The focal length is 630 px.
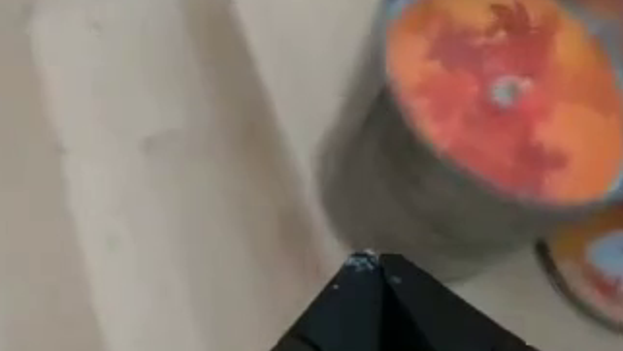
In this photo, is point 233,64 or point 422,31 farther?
point 233,64

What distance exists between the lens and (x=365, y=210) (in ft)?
0.588

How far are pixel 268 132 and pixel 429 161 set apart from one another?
257 mm

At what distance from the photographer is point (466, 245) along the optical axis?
0.157 metres

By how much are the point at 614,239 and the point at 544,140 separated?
0.209 ft

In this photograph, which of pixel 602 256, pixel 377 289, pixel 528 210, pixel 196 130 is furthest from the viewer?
pixel 196 130

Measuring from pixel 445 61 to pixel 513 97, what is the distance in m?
0.017

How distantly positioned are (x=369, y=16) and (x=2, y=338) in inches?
9.70

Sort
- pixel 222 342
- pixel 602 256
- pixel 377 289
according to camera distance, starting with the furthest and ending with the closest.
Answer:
pixel 222 342 → pixel 602 256 → pixel 377 289

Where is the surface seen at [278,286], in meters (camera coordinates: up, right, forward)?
(-0.062, -0.018, 0.352)

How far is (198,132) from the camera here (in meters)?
0.378

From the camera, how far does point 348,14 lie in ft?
0.809

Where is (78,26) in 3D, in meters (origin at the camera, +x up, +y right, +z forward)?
(0.094, -0.146, 0.392)

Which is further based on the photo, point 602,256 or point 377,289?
point 602,256

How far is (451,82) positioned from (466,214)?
0.030m

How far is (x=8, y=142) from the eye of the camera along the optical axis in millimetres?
360

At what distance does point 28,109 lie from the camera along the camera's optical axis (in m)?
0.369

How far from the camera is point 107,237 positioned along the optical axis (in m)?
0.349

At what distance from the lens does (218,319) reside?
34.2 centimetres

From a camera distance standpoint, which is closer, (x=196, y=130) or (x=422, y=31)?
(x=422, y=31)

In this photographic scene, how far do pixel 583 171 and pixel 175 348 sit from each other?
25.5cm

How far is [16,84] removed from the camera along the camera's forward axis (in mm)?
373

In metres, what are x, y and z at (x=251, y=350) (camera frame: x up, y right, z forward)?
(-0.094, -0.032, 0.338)
